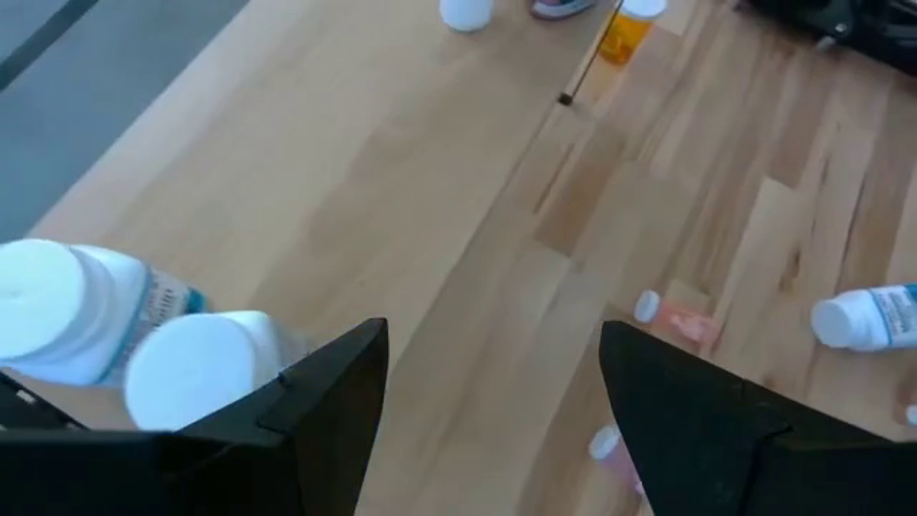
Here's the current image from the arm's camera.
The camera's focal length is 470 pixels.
Q: For a person standing where the camera is and facing the same way, which hand, left or right, is nearer to the round white cap at (43, 273)?
A: left
Q: If someone blew on the white bottle at (88, 298) from the side facing away from the middle of the photo, which way would it drift in the image, right or left?
A: right
